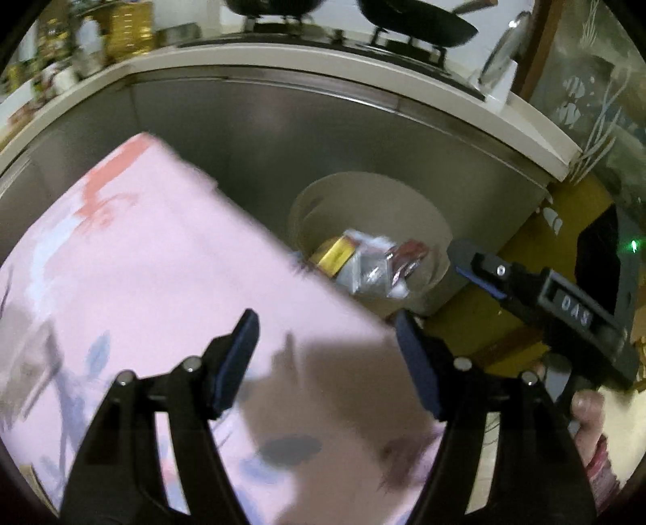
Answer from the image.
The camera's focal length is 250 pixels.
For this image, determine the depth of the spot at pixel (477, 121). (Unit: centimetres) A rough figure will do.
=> Around 33 cm.
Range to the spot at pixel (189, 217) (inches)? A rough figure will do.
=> Around 9 in.
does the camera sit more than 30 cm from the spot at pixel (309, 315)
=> No.
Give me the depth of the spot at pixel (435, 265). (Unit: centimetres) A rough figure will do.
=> Around 31 cm.
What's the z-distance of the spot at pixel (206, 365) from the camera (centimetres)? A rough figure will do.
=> Around 7 cm.
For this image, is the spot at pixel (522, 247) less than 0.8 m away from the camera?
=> Yes.
